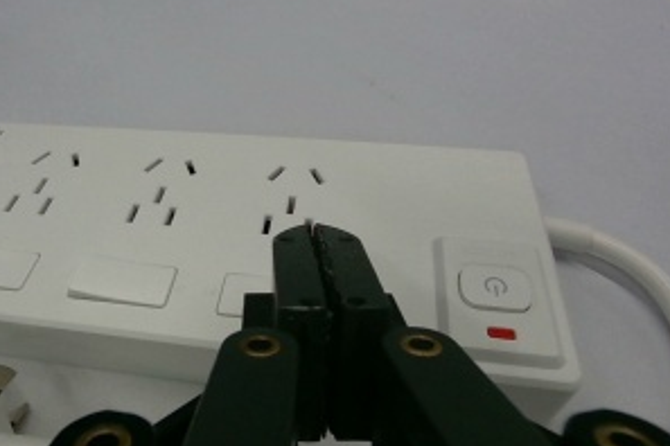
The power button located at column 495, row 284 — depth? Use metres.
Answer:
0.129 metres or so.
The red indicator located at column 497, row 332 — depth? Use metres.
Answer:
0.120 metres or so.
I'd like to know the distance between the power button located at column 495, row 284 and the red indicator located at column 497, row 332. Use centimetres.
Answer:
Looks like 1.5 centimetres.
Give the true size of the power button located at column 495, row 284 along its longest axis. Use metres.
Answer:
Around 0.018 metres, longest side.
